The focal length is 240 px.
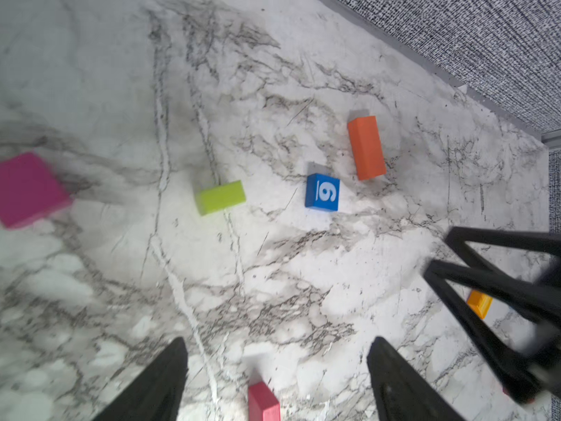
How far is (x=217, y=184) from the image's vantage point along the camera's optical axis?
0.190m

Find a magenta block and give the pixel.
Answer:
(19, 189)

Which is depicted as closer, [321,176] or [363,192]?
[321,176]

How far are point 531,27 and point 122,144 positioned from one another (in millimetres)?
498

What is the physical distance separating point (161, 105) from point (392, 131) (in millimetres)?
255

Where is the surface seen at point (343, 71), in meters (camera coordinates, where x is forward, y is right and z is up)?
(0.260, 0.069, 0.142)

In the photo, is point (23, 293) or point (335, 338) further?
point (335, 338)

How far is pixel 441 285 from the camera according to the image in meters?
0.156

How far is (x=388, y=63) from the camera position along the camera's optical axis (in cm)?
29.4

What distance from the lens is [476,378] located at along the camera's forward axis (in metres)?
0.353

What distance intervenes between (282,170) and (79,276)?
165mm

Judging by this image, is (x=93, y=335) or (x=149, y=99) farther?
(x=149, y=99)

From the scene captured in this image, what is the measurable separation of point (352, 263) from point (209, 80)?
212 mm

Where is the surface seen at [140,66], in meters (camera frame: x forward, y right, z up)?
(0.170, -0.101, 0.096)

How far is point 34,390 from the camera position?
134 mm

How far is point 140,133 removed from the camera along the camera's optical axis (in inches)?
6.59

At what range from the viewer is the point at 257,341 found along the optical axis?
0.650 feet

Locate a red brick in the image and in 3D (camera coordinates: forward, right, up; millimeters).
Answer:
(262, 400), at (177, -14, -137)

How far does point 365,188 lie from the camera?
26.6 cm

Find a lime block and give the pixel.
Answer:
[221,196]
